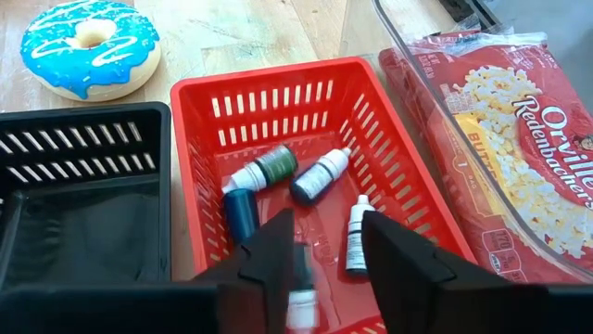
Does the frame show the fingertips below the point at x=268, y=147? Yes.
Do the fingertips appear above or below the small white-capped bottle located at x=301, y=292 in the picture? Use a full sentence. The fingertips appear above the small white-capped bottle located at x=301, y=292 in the picture.
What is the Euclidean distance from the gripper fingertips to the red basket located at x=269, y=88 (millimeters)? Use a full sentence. Distance from the claw tips to the red basket located at x=269, y=88 is estimated at 97 millimetres.
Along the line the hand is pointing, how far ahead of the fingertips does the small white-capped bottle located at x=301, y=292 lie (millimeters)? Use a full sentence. Moving straight along its axis, the tool tip reaches the level of the small white-capped bottle located at x=301, y=292 after 26 millimetres.
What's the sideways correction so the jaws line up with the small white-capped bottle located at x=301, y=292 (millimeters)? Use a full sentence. Laterally, the small white-capped bottle located at x=301, y=292 lies away from the gripper tips by 9 millimetres left.
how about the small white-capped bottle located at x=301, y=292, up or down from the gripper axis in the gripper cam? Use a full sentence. Seen from the hand camera, aiming at the small white-capped bottle located at x=301, y=292 calls for a shift down.
